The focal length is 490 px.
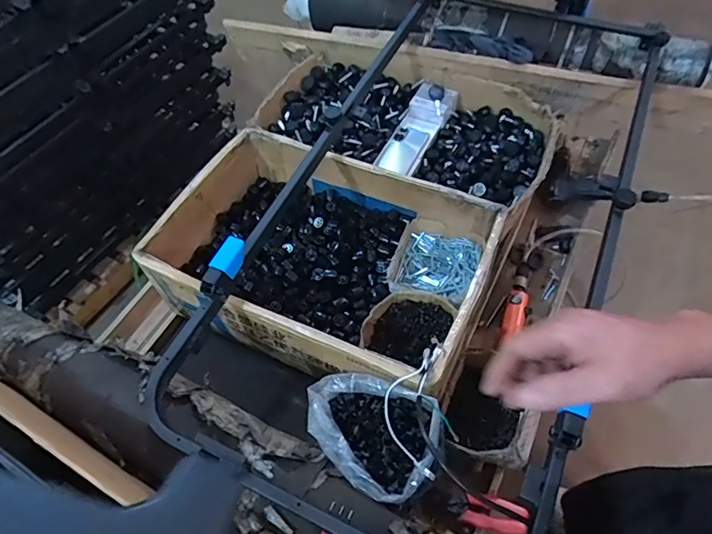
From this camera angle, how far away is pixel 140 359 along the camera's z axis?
2.253 ft

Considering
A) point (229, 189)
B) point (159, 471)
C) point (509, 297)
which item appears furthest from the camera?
point (229, 189)

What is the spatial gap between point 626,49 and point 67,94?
1.392 meters

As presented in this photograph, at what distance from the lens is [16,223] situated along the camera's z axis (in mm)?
1637

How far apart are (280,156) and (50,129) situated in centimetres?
79.9

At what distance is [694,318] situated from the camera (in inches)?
15.75

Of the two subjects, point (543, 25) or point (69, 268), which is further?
point (69, 268)

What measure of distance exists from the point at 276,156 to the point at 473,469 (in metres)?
0.679

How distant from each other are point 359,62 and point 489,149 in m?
0.372

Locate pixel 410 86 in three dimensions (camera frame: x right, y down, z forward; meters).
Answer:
(0.126, -0.419, 1.141)

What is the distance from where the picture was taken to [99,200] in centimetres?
172.5

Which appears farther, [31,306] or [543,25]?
[31,306]

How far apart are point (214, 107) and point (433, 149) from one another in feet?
4.126

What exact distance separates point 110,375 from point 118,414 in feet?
0.205

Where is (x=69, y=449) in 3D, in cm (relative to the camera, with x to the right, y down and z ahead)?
(-31.4, 20.0, 53.8)

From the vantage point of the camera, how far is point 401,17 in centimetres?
115.8

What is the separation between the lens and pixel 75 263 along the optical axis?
1.751 m

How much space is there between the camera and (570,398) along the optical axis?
15.24 inches

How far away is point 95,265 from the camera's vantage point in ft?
5.579

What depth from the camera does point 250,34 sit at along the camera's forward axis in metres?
1.212

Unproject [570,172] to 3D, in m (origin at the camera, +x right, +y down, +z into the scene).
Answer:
(0.496, -0.218, 1.138)

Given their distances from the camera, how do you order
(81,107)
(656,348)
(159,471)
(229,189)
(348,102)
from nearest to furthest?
1. (656,348)
2. (159,471)
3. (229,189)
4. (348,102)
5. (81,107)

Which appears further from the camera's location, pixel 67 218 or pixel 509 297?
pixel 67 218
